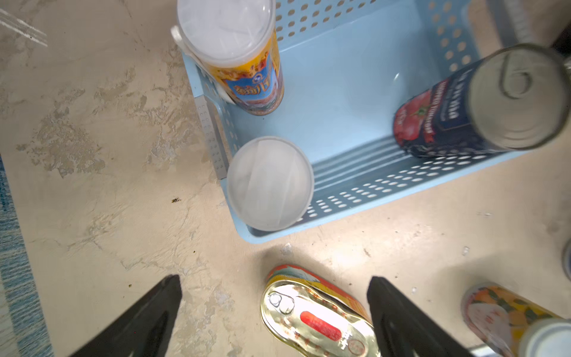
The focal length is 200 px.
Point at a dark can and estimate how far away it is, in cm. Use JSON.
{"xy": [498, 107], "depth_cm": 14.1}
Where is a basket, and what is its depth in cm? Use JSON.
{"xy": [363, 53], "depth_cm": 25.2}
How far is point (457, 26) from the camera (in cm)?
22.3
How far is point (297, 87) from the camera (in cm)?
25.8
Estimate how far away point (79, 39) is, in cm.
28.7
